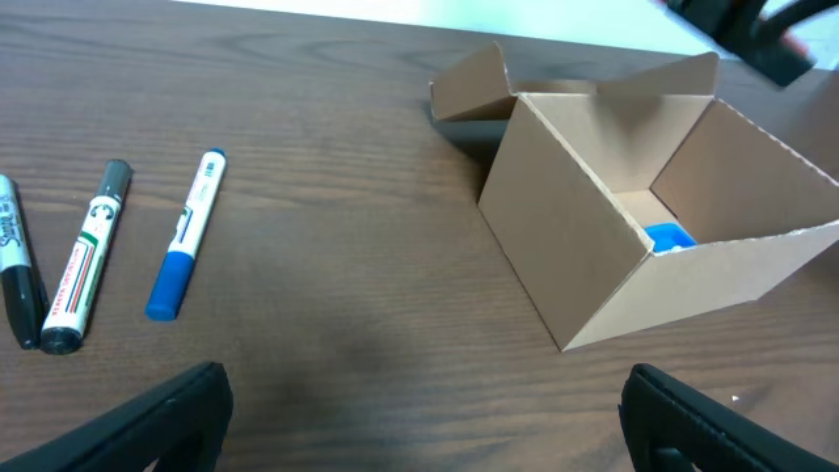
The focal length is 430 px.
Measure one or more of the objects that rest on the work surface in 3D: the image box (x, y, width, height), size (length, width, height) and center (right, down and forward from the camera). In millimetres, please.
black marker: [41, 160, 91, 195]; [136, 16, 16]; [-186, 6, 246] mm
blue and white marker: [146, 148, 81, 173]; [131, 16, 15]; [-142, -5, 268] mm

